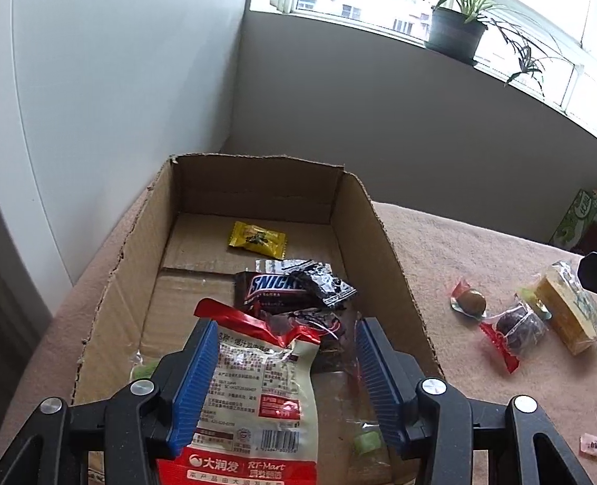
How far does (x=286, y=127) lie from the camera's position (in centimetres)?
74.9

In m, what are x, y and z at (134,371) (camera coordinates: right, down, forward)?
(-0.099, 0.079, 0.167)

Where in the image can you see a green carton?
(580,212)

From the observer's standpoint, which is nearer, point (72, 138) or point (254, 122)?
point (72, 138)

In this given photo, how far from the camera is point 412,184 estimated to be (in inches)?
32.45

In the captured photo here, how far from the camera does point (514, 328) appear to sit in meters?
0.230

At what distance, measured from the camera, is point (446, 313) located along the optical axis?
0.861ft

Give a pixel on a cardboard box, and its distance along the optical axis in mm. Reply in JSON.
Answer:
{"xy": [401, 285], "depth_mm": 193}

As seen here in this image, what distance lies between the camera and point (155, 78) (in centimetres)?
30.1

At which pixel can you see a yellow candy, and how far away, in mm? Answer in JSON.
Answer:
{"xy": [255, 239], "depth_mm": 267}

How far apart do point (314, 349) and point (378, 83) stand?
26.55 inches

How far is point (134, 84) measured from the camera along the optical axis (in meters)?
0.260

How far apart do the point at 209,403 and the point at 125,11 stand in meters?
0.301

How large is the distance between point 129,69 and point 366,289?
0.935 feet

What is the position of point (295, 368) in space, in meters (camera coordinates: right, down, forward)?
(-0.001, 0.067, 0.163)

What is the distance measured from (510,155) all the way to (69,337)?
0.988m

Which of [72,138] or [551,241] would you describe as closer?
[72,138]

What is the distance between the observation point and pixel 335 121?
73.2 centimetres

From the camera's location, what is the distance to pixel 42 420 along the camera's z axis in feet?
0.170

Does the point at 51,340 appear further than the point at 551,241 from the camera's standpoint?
No

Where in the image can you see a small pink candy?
[592, 444]

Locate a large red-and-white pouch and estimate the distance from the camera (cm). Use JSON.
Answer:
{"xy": [257, 397], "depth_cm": 14.1}
